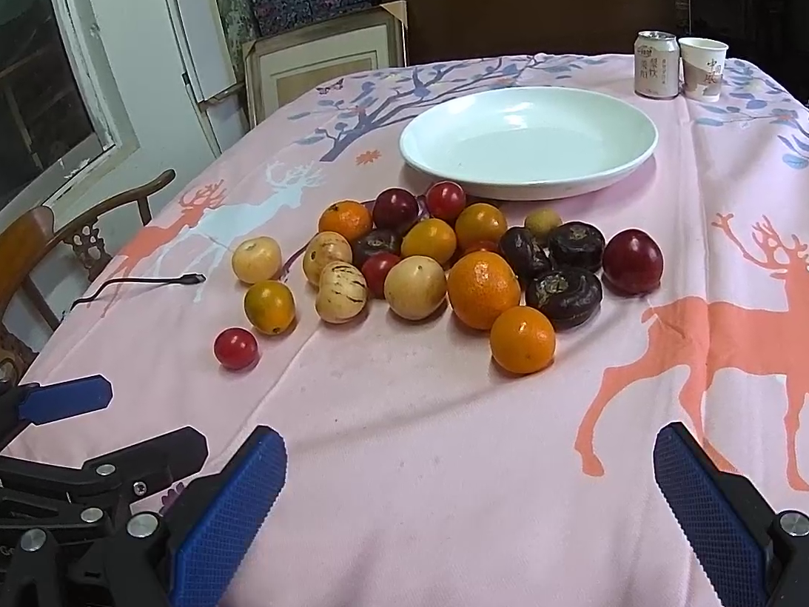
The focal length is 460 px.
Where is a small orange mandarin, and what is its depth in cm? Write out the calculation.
Position in the image: (523, 339)
Edges: (516, 306), (529, 374)
Size in the image = √((529 - 516)² + (374 - 306)²) = 69 px
True size ≈ 3.8 cm
Distance = focal length · true size / size in the image = 460 · 3.8 / 69 = 25.3 cm
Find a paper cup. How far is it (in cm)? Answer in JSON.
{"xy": [703, 68], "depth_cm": 50.4}
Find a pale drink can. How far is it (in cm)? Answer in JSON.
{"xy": [655, 64], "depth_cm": 52.0}
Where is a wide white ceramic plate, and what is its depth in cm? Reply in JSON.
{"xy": [529, 142], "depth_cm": 46.3}
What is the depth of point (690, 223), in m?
0.33
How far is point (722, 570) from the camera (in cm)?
6.9
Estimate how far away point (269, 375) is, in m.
0.28
